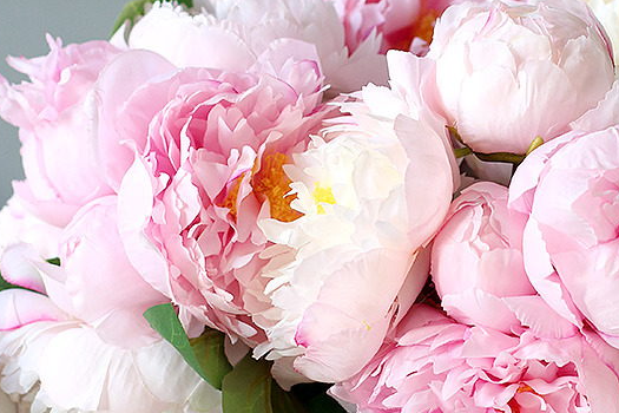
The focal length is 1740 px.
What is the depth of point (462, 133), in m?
0.657
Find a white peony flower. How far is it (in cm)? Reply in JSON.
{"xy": [354, 235], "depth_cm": 62.5}
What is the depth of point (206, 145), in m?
0.654
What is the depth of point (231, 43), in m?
0.688
